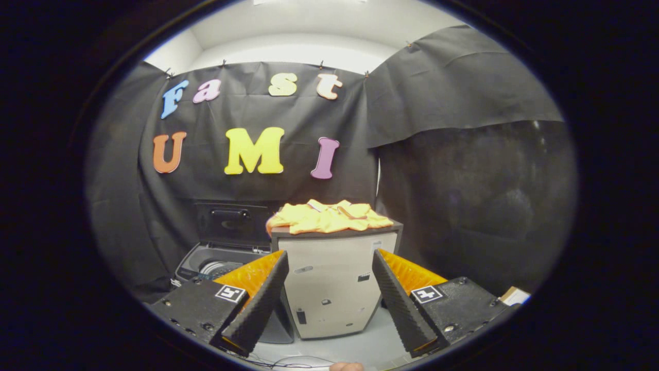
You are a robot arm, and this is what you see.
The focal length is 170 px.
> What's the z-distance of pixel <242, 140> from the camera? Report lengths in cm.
Depth: 83 cm.
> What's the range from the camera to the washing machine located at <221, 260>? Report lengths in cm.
Looks like 55 cm.
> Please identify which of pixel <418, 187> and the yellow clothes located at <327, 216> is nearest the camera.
I'd say the yellow clothes located at <327, 216>.
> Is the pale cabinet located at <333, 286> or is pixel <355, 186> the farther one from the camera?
I'd go with pixel <355, 186>.
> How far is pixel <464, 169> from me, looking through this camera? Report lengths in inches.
20 in or so.
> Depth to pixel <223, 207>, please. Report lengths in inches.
Its depth is about 23 in.
